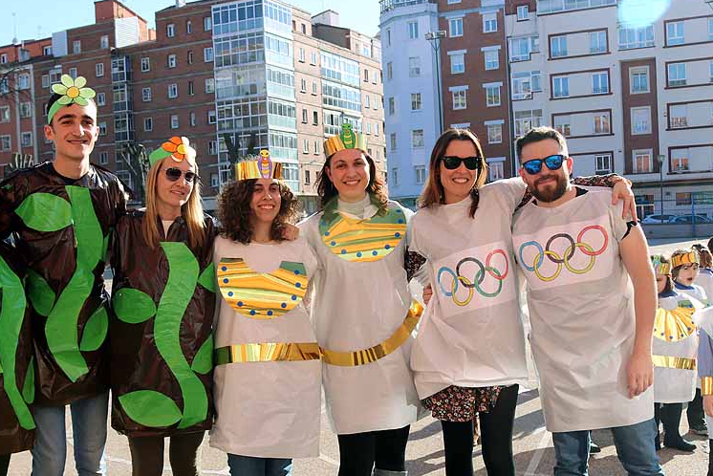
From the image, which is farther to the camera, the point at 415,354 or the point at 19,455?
the point at 19,455

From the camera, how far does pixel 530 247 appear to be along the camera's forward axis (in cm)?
436

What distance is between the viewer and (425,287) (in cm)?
470

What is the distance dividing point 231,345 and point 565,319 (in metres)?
1.66

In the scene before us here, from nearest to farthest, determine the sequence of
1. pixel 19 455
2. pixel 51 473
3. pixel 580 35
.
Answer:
pixel 51 473
pixel 19 455
pixel 580 35

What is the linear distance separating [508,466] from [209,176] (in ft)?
229

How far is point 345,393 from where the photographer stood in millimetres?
4275

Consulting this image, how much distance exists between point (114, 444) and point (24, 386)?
165 inches

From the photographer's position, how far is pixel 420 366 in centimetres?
433

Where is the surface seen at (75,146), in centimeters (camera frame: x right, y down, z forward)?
(-140, -46, 417)

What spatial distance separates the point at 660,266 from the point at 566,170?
115 inches

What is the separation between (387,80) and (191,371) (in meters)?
68.2

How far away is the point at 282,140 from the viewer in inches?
2791

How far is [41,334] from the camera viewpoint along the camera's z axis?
12.8ft

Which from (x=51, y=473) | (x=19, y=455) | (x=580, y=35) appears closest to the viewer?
(x=51, y=473)

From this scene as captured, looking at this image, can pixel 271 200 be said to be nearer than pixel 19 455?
Yes

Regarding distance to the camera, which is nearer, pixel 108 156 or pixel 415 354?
pixel 415 354

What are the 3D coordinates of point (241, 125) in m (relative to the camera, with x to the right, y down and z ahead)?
(-9.48, -9.21, 70.01)

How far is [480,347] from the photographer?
4231 mm

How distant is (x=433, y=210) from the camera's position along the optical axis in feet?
14.7

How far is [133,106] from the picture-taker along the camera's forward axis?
248 feet

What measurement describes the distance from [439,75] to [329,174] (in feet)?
214

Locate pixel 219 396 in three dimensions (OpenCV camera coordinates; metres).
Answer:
(-0.69, 0.80, 4.23)
